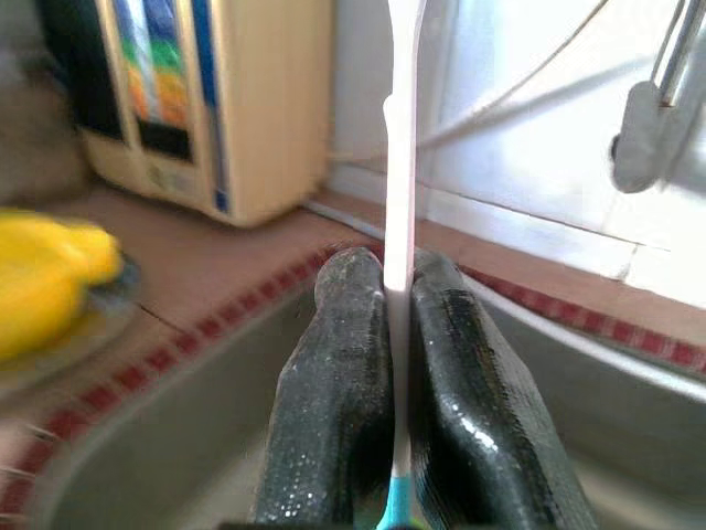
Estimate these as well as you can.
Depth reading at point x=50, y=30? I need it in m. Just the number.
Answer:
0.392
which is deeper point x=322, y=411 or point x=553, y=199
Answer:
point x=553, y=199
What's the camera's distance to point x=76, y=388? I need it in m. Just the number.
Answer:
0.236
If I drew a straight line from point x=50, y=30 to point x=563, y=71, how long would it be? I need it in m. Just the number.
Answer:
0.438
